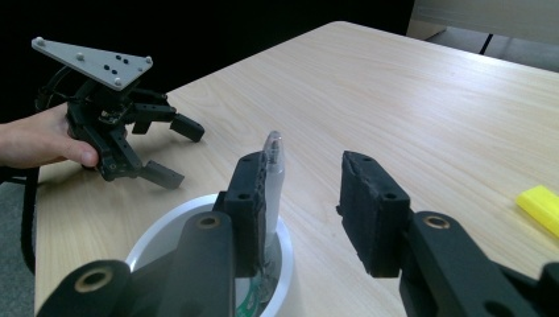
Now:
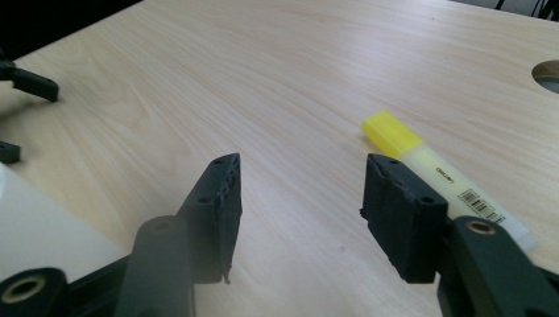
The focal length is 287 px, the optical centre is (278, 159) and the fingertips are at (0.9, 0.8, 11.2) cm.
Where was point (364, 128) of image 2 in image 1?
[519, 200]
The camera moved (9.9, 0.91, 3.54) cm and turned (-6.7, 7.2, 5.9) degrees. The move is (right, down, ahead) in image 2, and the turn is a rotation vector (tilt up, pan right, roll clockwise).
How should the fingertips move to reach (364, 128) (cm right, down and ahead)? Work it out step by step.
In image 1: (519, 200)
Lens distortion: small
Without the rotation = (519, 200) rotated by (6.7, -7.2, -5.9) degrees = (463, 143)
Parallax in x = 463 − 364 = 99 px
Pixels from centre = 463 − 278 = 185 px
Depth = (focal length × move right − pixels from centre × move ahead) ÷ parallax = (287 × 9.9 − 185 × 3.54) ÷ 99 = (2841.3 − 654.9) ÷ 99 = 2186.4 ÷ 99 = 22.1 cm
Right of the camera = (x − centre x) × depth ÷ focal length = (364 − 278) × 22.1 ÷ 287 = 6.6 cm
Down from the camera = (y − centre y) × depth ÷ focal length = (128 − 159) × 22.1 ÷ 287 = -2.4 cm
Offset = (right, down, depth) − fingertips = (6.6, -2.4, 22.1) − (0.9, 0.8, 11.2) = (5.7, -3.2, 10.9) cm
Between the fingers? no
